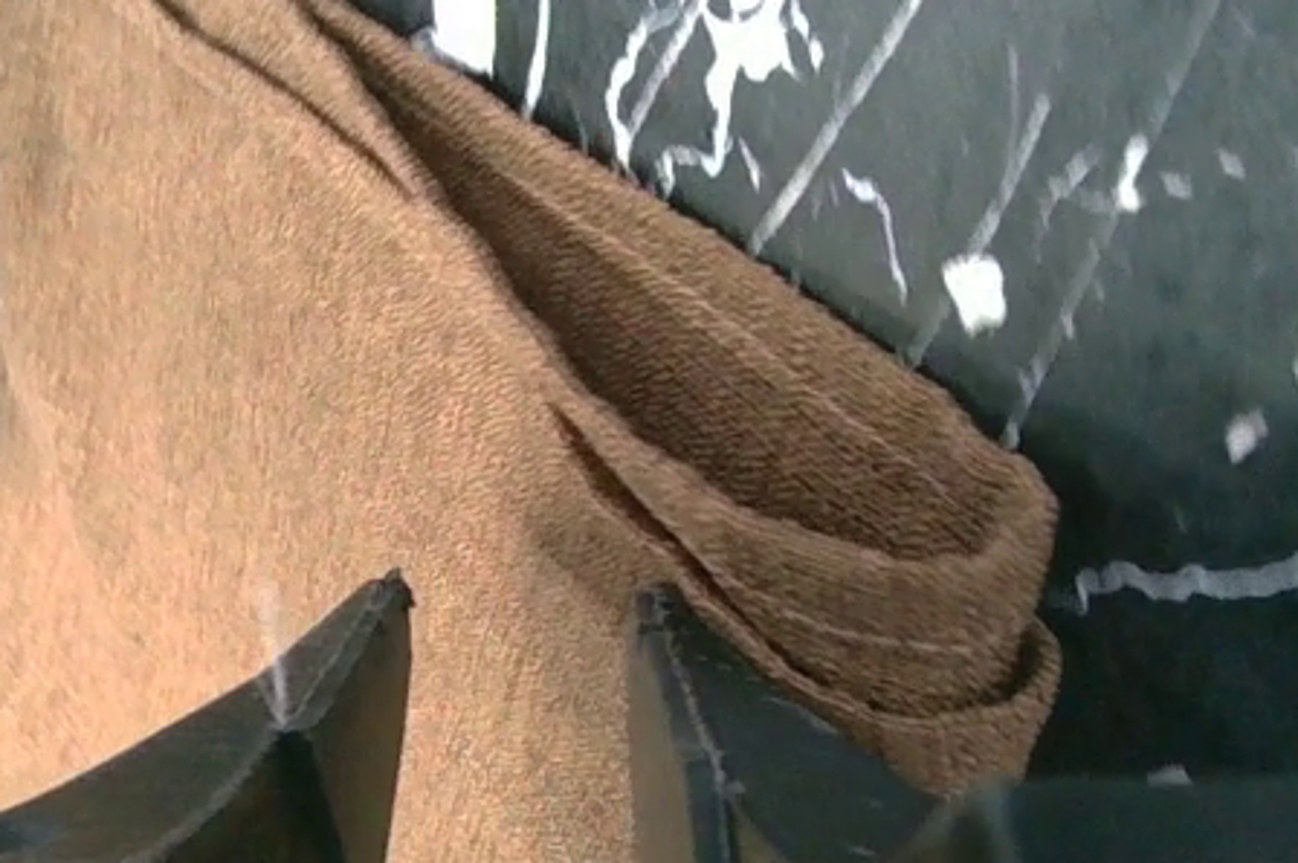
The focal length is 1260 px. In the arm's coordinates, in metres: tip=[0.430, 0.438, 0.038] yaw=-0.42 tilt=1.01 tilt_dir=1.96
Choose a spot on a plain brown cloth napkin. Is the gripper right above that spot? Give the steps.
Plain brown cloth napkin: at (380, 346)
Spot straight below the gripper: (574, 587)
Error right in the picture ≈ -0.040 m
Error up in the picture ≈ 0.026 m
Picture right, in the arm's axes = (cos(yaw), sin(yaw)) = (cos(-0.42), sin(-0.42)) = (0.913, -0.408)
Picture up, in the arm's axes = (-sin(yaw), cos(yaw)) = (0.408, 0.913)
Move = error right * picture right + error up * picture up = -0.040 * (0.913, -0.408) + 0.026 * (0.408, 0.913) = (-0.026, 0.040) m
Target = tip + move = (0.430, 0.438) + (-0.026, 0.040) = (0.404, 0.478) m
Length of the move = sqrt((-0.026)^2 + 0.040^2) = 0.048 m
Lined up (within 0.02 m)? 0.048 >= 0.02, so no
